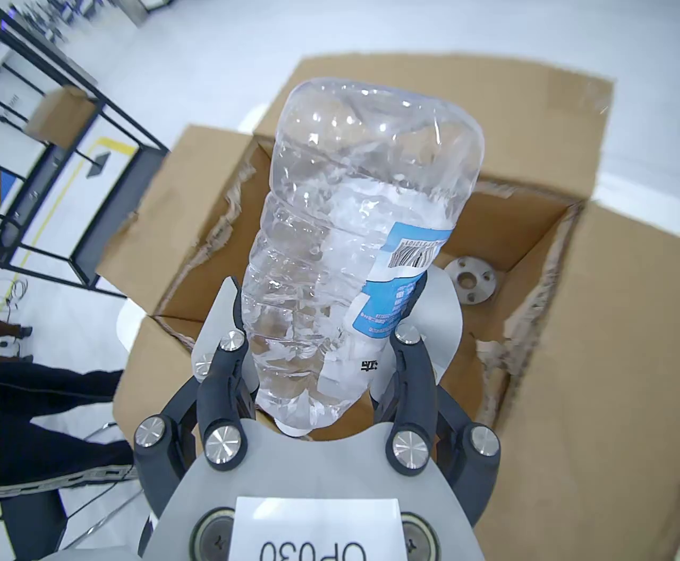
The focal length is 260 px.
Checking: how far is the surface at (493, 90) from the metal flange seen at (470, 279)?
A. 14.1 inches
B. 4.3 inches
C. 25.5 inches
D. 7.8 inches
D
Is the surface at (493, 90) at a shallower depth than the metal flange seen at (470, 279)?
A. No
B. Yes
B
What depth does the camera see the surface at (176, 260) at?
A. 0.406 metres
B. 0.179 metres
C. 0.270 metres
C
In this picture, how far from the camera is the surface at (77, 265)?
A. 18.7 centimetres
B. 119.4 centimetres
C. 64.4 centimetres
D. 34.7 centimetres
B
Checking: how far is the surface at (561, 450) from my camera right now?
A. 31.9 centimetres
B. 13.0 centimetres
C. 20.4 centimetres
B
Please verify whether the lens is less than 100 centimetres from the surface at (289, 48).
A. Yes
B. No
B
